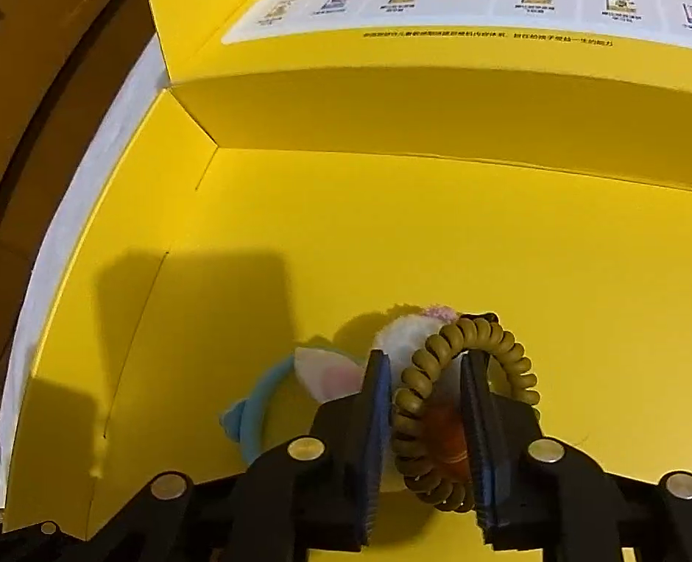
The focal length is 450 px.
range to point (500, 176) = 7.0 inches
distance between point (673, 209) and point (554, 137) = 2.2 inches
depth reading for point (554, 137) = 6.0 inches
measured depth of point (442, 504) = 4.5 inches
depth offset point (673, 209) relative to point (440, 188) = -1.8 inches
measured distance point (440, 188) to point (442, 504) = 4.9 inches
